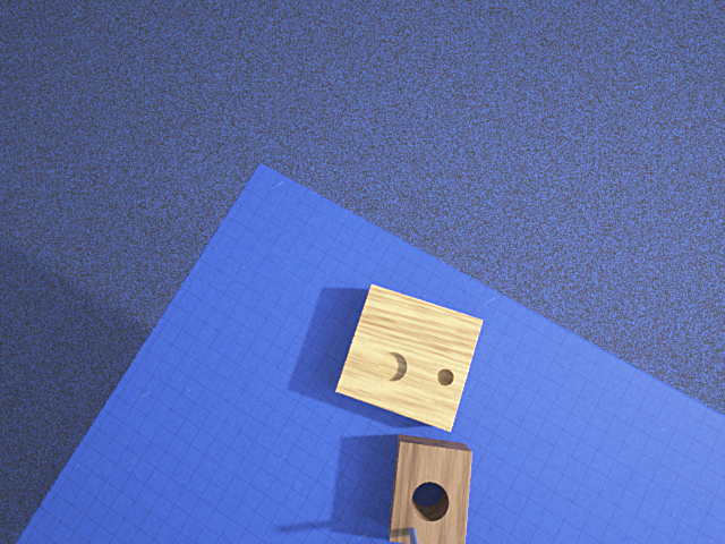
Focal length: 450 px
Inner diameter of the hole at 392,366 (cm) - 2.4cm
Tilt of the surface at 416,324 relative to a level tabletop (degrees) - 0 degrees
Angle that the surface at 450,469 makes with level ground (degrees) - 0 degrees
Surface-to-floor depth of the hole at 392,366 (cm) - 0.5cm
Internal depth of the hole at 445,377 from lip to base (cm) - 0.8cm
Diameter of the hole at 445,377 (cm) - 1.4cm
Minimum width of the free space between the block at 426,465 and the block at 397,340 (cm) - 1.2cm
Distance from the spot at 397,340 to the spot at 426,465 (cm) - 9.9cm
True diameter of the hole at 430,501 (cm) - 2.9cm
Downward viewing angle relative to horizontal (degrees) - 79 degrees
